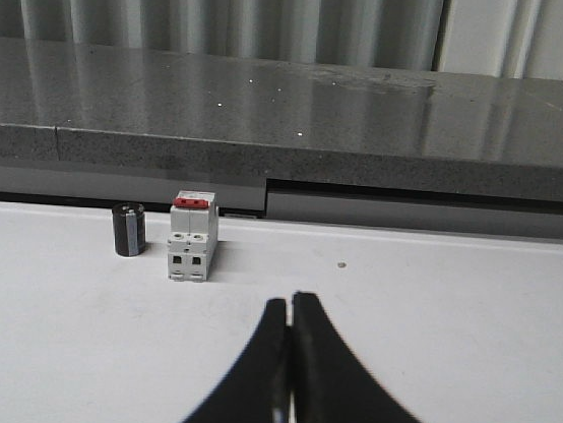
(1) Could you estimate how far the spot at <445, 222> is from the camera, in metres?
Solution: ~0.587 metres
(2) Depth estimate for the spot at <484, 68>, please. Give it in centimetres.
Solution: ~112.5 centimetres
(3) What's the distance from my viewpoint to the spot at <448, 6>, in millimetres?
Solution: ~1078 millimetres
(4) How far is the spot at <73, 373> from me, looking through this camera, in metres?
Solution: ~0.358 metres
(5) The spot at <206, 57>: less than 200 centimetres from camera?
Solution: yes
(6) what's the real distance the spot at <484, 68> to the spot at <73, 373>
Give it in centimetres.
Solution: ~107.0 centimetres
